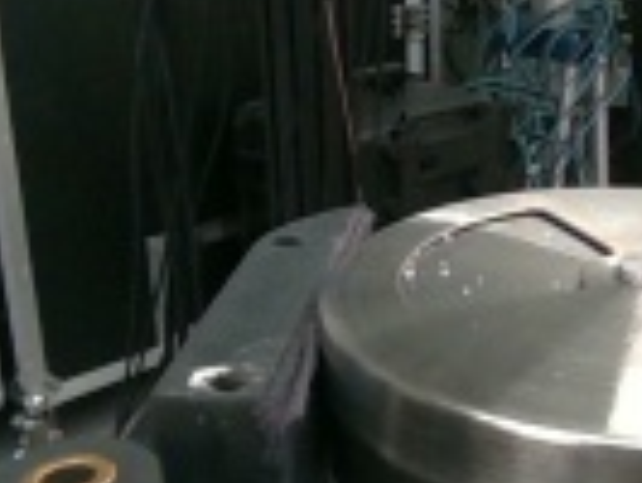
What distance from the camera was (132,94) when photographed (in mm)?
1918

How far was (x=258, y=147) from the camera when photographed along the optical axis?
2.002 m

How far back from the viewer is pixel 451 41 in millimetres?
2522

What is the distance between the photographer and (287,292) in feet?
0.290

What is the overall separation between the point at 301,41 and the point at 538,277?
3.833ft

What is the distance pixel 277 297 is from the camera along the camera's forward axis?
0.088m

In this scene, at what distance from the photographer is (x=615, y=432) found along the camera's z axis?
6.3cm

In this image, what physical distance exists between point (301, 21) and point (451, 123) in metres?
0.724

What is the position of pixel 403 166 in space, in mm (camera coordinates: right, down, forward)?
(149, -131, 1838)

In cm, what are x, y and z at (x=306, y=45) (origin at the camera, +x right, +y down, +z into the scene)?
(-1.1, -22.6, 123.0)

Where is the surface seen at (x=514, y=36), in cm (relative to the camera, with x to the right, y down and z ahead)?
(41.7, -44.1, 221.3)

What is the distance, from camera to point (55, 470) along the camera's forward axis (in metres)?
0.071

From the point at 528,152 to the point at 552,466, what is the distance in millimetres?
2117

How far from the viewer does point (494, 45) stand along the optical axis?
90.92 inches

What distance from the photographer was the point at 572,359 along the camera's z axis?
0.235 feet

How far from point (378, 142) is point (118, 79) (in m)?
0.465

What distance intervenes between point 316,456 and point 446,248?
0.022 meters
